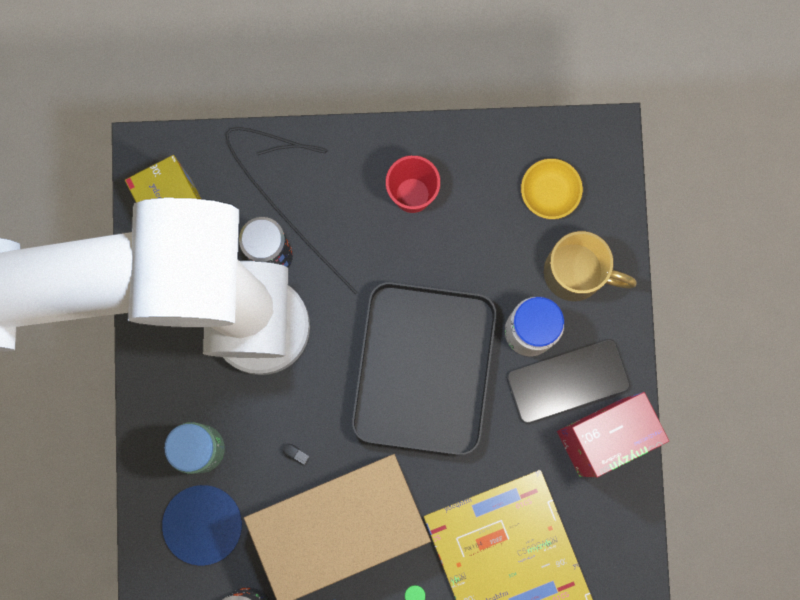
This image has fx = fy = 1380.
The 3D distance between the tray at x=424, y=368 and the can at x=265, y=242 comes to 1 foot.
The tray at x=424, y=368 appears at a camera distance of 6 feet.
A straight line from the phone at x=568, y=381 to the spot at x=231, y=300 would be 2 feet long.
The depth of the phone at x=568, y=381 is 6 feet.
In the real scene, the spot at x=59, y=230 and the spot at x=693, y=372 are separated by 4 feet, point to point.
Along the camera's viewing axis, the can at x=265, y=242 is 5 feet out.
